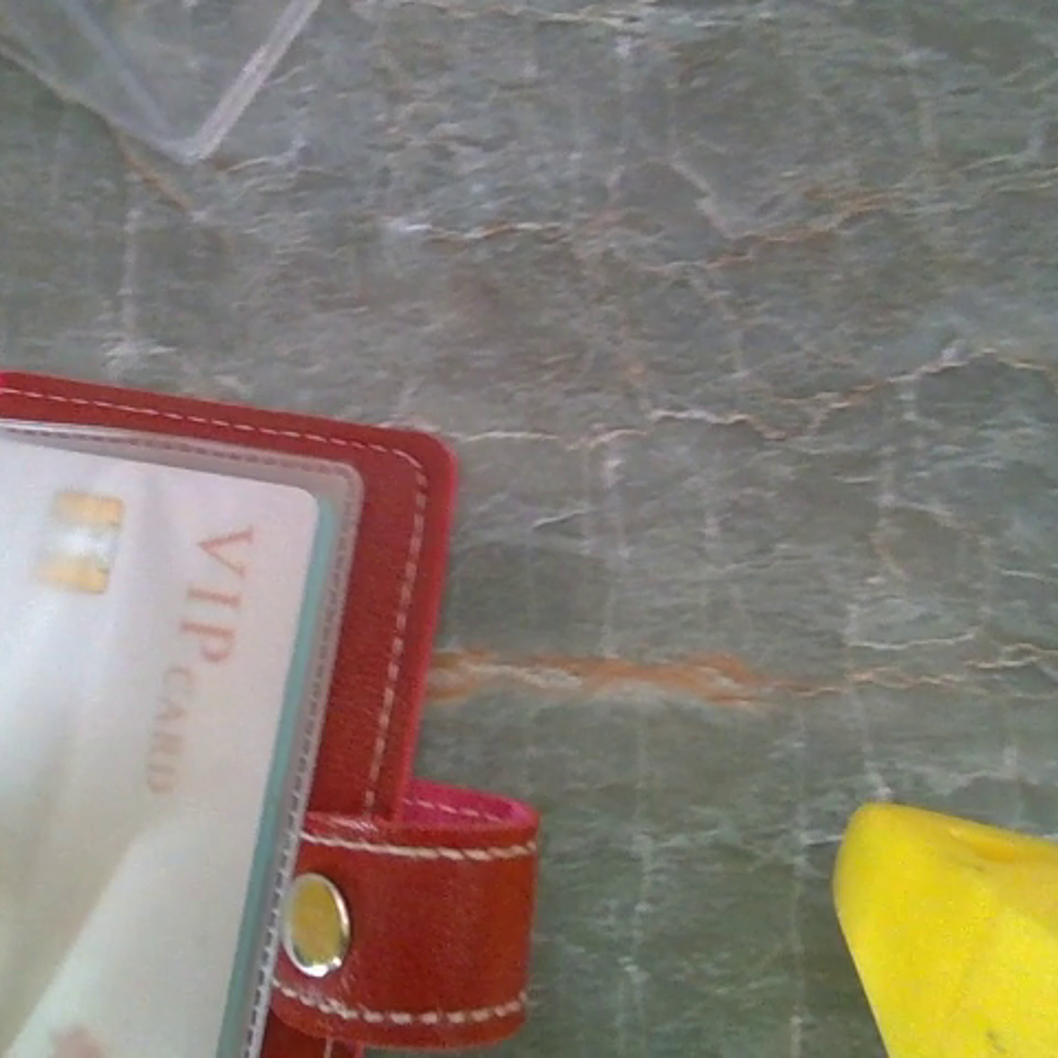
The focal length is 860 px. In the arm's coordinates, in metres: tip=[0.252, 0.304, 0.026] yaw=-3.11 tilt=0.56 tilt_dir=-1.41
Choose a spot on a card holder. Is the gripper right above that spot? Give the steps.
Card holder: at (419, 865)
Where the gripper would land: (409, 845)
Gap right in the image ~ 0.001 m
Gap up in the image ~ -0.001 m
Image right, in the arm's axes = (cos(yaw), sin(yaw)) = (cos(-3.11), sin(-3.11)) = (-1.000, -0.032)
Image up, in the arm's axes = (-sin(yaw), cos(yaw)) = (0.032, -1.000)
Move = gap right * image right + gap up * image up = 0.001 * (-1.000, -0.032) + (-0.001) * (0.032, -1.000) = (-0.001, 0.001) m
Goal = tip + move = (0.252, 0.304) + (-0.001, 0.001) = (0.251, 0.305) m
Distance to move = sqrt((-0.001)**2 + 0.001**2) = 0.001 m
Lined up (within 0.02 m)? 0.001 < 0.02, so yes
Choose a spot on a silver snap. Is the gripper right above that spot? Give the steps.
Silver snap: at (316, 909)
Where the gripper would land: (409, 845)
Gap right in the image ~ -0.009 m
Gap up in the image ~ -0.006 m
Image right, in the arm's axes = (cos(yaw), sin(yaw)) = (cos(-3.11), sin(-3.11)) = (-1.000, -0.032)
Image up, in the arm's axes = (-sin(yaw), cos(yaw)) = (0.032, -1.000)
Move = gap right * image right + gap up * image up = -0.009 * (-1.000, -0.032) + (-0.006) * (0.032, -1.000) = (0.009, 0.006) m
Goal = tip + move = (0.252, 0.304) + (0.009, 0.006) = (0.261, 0.310) m
Distance to move = sqrt(0.009**2 + 0.006**2) = 0.011 m
Lined up (within 0.02 m)? 0.011 < 0.02, so yes
